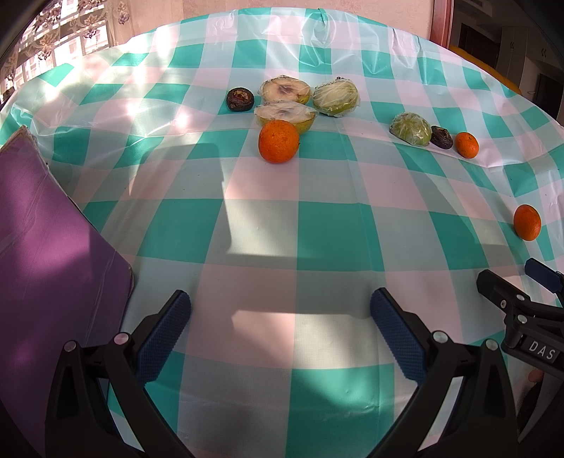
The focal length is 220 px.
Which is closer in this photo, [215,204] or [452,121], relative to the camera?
[215,204]

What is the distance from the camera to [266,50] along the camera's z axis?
26.0 cm

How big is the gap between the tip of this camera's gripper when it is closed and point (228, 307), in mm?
35

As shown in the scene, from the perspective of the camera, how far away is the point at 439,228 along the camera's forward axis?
14.3cm

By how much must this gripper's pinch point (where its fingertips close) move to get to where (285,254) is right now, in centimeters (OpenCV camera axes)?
(0.3, -2.1, 0.1)

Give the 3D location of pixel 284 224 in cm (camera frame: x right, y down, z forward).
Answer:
(0.2, -0.5, 14.5)

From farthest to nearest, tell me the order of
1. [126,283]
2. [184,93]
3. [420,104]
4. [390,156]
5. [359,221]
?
[420,104] > [184,93] > [390,156] > [359,221] > [126,283]

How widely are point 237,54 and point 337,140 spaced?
240 millimetres

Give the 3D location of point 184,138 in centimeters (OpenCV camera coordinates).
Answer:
(-11.5, -11.1, 22.3)

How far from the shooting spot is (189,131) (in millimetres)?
232

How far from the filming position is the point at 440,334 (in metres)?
0.061

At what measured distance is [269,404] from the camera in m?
0.080

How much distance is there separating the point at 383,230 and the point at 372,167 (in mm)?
75

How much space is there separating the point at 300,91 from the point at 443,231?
8.88 inches

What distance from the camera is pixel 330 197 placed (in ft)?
0.525

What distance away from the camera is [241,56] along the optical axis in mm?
266

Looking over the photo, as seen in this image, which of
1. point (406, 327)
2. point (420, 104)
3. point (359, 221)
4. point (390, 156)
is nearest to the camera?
point (406, 327)

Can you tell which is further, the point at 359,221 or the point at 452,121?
the point at 452,121

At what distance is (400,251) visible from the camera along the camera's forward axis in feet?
0.430

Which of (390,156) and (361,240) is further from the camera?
(390,156)

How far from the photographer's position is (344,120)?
0.808 ft

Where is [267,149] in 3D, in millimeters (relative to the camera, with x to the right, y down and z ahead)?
(-11, -66, 166)

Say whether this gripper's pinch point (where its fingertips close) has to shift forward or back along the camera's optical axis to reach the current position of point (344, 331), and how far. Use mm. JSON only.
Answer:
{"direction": "back", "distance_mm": 28}

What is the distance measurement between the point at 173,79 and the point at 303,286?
342 mm

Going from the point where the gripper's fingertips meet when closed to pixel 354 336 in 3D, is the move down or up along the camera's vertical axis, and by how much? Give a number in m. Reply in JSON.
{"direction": "down", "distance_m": 0.021}

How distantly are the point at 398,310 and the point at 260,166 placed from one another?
15.5 centimetres

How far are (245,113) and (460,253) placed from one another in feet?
0.956
